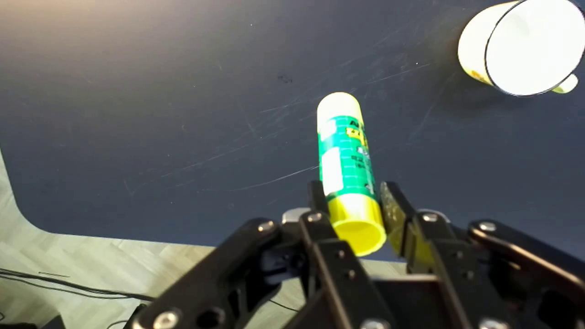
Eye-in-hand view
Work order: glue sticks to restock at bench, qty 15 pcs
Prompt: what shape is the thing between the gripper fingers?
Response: cylindrical

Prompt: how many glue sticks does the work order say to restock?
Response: The work order says to restock 15 pcs.

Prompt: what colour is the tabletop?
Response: dark navy blue

Prompt: What is the Euclidean distance between the point at column 40, row 279 and the point at column 396, row 32? In cm, please. No need to be exact. Digits only.
Response: 191

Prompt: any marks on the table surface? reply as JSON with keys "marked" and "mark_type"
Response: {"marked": true, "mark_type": "scratches"}

